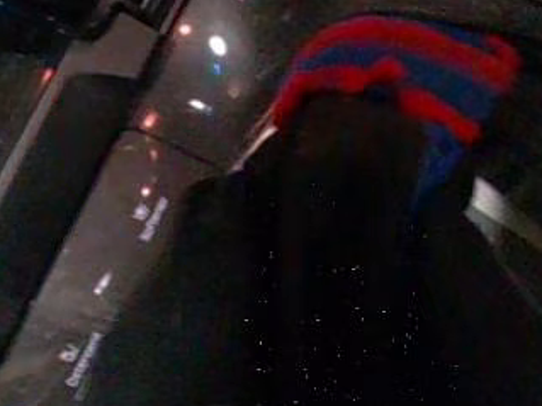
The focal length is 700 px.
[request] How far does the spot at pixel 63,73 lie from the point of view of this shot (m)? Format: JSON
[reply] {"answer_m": 0.367}
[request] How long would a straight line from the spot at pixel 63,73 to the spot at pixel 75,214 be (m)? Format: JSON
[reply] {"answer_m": 0.082}
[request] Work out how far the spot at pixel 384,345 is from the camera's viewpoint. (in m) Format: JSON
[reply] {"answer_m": 0.068}
